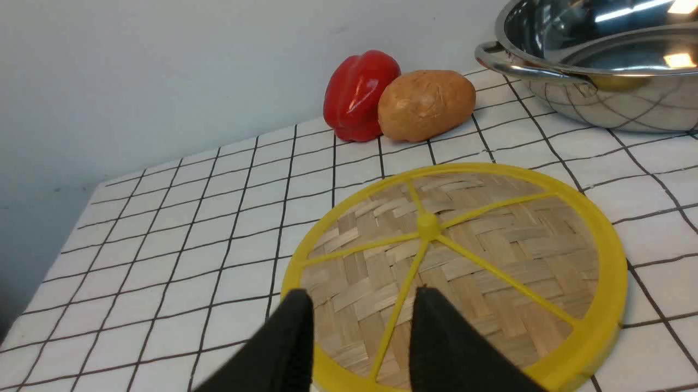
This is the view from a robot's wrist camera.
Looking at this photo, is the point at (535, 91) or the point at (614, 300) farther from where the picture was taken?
point at (535, 91)
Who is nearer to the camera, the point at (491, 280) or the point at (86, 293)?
point at (491, 280)
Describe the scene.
A round woven disc with a yellow rim and yellow spokes lies on a table with a white and black grid pattern. Behind it are a red pepper and a brown potato-like object, with a shiny metal pot at the upper right. Two dark, blurry gripper fingers show at the bottom edge.
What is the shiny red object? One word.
Pepper
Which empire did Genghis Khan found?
The Mongol Empire
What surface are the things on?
They are on a white surface with a grid of black lines.
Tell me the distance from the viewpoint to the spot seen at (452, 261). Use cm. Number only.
30.1
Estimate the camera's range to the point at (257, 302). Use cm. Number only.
36.5
